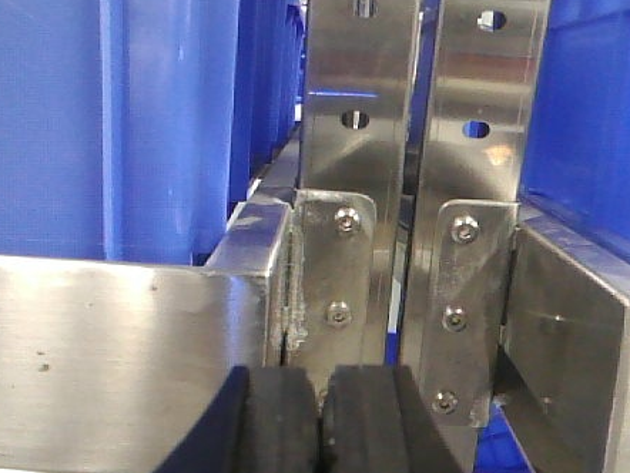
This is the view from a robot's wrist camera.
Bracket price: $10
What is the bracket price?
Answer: The bracket price is $10.
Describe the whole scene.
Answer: Two shiny metal uprights with oval holes stand side by side, each with a bolted bracket joining it to a metal rail. Large blue plastic containers sit on both sides. The dark fingers of a gripper reach in from the bottom edge.
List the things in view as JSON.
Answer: ["blue plastic containers", "metal uprights", "metal rails", "brackets", "bolts", "gripper fingers"]
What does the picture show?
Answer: A dark gripper is in front of metal racks with upright posts, bolted brackets and blue plastic containers.
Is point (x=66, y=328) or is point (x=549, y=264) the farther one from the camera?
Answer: Point (x=549, y=264)
